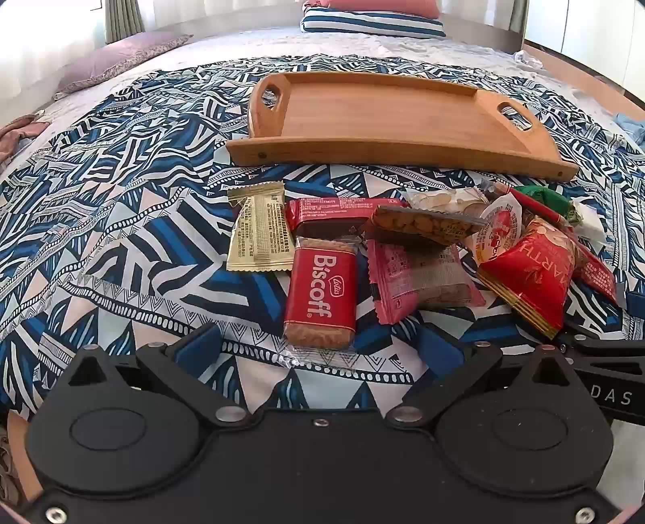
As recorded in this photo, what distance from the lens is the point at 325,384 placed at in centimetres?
12.6

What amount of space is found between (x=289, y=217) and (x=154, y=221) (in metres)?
0.10

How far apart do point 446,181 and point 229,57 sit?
737 millimetres

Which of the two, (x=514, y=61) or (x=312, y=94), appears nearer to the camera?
(x=312, y=94)

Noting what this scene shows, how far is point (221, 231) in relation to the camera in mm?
183

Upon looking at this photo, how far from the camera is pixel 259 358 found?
5.32 inches

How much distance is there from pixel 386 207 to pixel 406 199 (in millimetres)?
74

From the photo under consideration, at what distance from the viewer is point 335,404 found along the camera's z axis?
0.392 ft

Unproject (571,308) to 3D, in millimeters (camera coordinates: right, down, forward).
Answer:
(169, 37, 148)

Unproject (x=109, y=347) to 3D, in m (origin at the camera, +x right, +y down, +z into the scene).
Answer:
(-0.117, 0.052, 0.131)

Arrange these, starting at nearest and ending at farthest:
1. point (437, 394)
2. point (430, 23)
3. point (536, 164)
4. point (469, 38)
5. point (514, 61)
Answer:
point (437, 394) < point (536, 164) < point (514, 61) < point (430, 23) < point (469, 38)

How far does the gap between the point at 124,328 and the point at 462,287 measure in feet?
0.62

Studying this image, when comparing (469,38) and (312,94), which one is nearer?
(312,94)

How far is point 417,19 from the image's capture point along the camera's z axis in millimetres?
977

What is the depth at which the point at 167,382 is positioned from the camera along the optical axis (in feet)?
0.22

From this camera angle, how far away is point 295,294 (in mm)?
151

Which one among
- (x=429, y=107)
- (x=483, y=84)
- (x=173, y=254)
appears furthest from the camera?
(x=483, y=84)

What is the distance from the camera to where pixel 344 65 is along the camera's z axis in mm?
524

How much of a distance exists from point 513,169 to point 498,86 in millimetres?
456

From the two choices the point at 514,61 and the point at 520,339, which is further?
the point at 514,61

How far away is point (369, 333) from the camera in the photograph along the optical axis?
144 mm

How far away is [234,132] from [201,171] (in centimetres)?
8.4

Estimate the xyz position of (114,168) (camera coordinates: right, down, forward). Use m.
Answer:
(-0.231, -0.096, 0.268)
